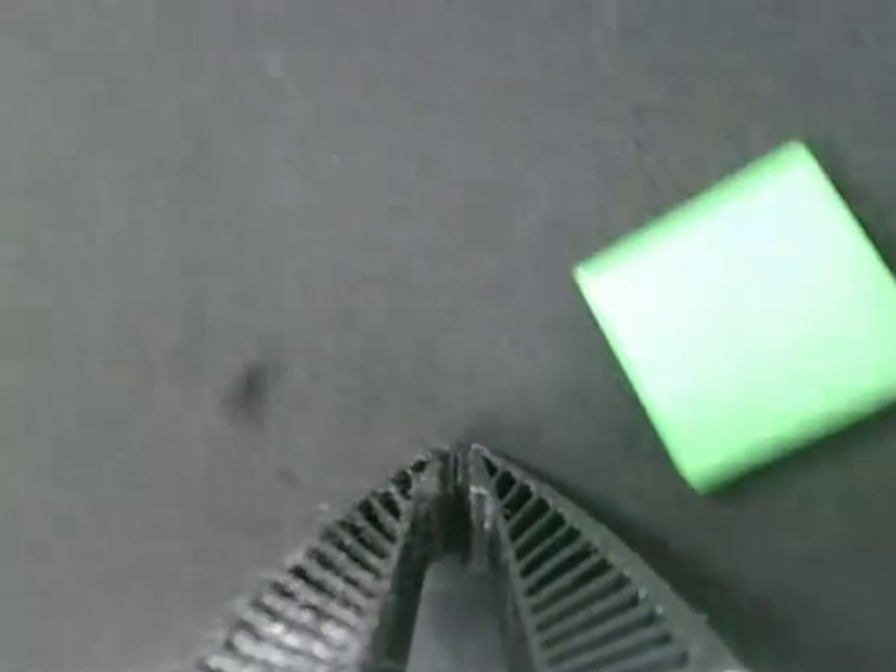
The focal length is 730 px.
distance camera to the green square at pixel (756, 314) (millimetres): 117
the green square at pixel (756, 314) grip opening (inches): 1.7
